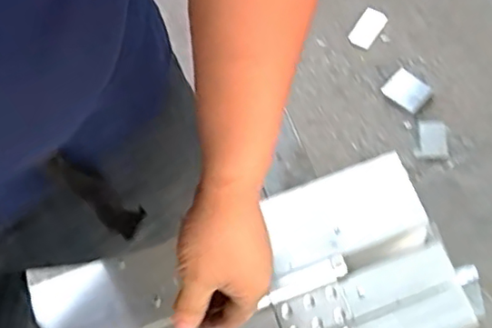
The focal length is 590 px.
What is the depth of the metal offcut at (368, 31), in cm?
144.5
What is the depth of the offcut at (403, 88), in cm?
137.5
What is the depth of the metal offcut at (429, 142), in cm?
132.1
